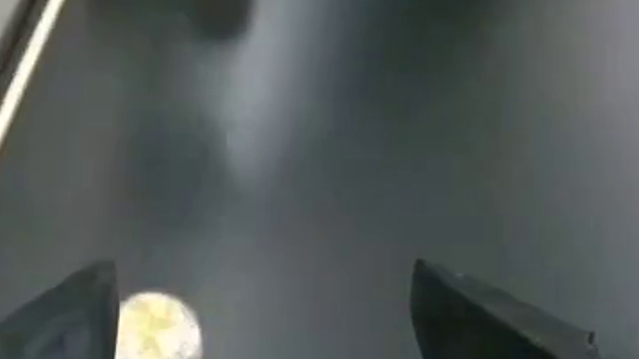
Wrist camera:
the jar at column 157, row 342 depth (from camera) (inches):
8.8
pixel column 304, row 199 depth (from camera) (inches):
13.0
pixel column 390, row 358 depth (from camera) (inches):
11.6
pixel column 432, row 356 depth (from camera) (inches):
4.0
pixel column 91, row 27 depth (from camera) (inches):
14.3
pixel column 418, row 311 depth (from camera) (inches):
4.3
